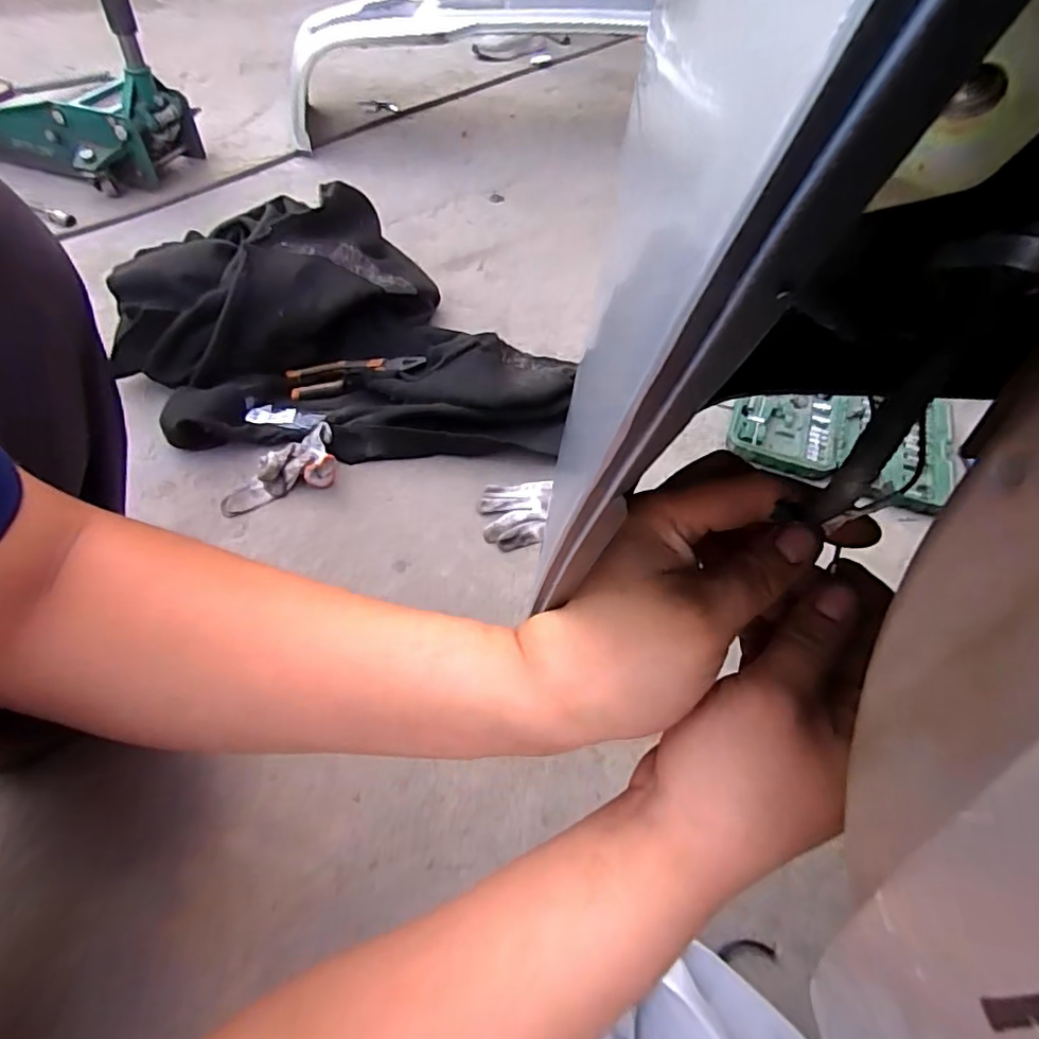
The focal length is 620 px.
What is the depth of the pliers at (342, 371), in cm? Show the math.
Opposite edges: (289, 388), (425, 361)
Physical size across the line of sight ≈ 20.7 cm
Size in the image = √((425 − 289)² + (388 − 361)²) = 139 px
Distance = focal length × physical size / size in the image = 620 × 20.7 / 139 = 92.3 cm
